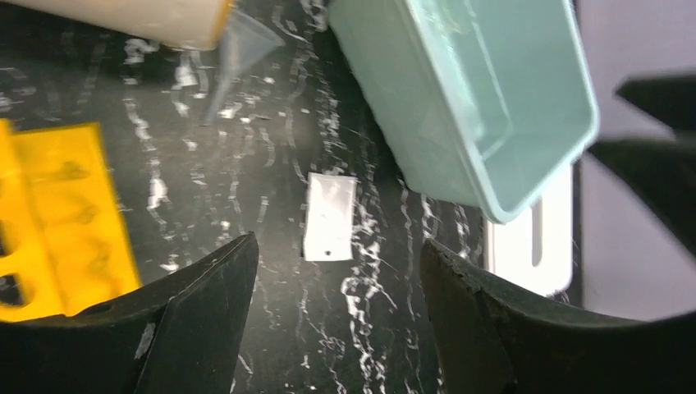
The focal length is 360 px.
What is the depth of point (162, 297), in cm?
8.2
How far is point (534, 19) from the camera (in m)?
0.401
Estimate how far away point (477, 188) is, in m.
0.326
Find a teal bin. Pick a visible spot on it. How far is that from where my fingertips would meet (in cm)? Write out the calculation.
Where the fingertips would meet: pixel (335, 242), depth ~ 14.9 cm
Teal bin: pixel (469, 66), depth ~ 48.6 cm
Ahead = object depth - fingertip depth = 48.6 - 14.9 = 33.7 cm
Right of the fingertips ~ 17.9 cm
Down from the fingertips ~ -20.3 cm
Distance = sqrt(ahead**2 + right**2 + down**2) = sqrt(33.7**2 + 17.9**2 + (-20.3)**2) = 43.2 cm
